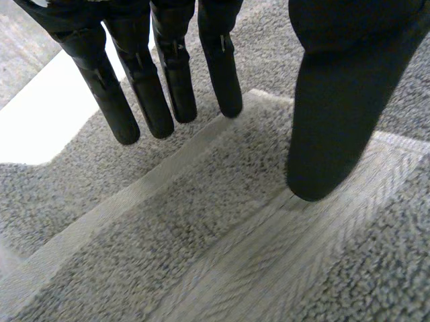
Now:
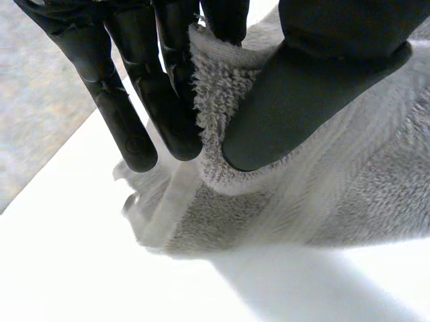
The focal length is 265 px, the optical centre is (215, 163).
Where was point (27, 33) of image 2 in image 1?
out of view
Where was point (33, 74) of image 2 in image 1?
out of view
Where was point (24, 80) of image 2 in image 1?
out of view
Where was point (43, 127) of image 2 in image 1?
out of view
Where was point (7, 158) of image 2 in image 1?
out of view
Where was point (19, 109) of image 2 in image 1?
out of view
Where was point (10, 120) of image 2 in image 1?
out of view
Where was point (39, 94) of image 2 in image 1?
out of view
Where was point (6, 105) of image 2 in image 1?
out of view
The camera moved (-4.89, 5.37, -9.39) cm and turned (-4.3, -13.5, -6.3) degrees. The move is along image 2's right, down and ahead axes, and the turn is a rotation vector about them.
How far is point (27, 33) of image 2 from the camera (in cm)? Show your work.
Match in image 1: out of view, so can't triangulate
Depth by eye ≈ 48.8 cm
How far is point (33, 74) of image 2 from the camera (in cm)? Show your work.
Match in image 1: out of view, so can't triangulate
Depth by eye ≈ 51.4 cm
